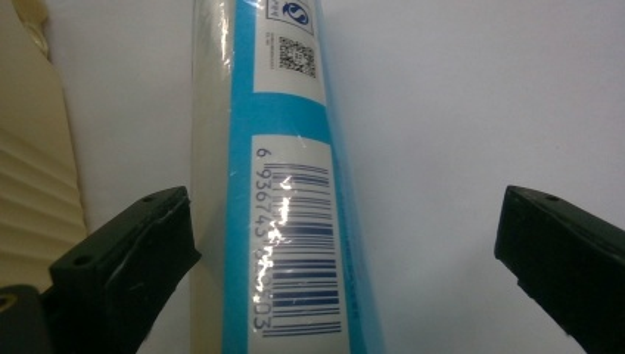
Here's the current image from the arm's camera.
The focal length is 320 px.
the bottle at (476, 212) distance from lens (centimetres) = Not visible
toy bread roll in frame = No
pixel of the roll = (288, 192)
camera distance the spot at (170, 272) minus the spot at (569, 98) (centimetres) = -9.3
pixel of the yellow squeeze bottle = No yellow squeeze bottle in view
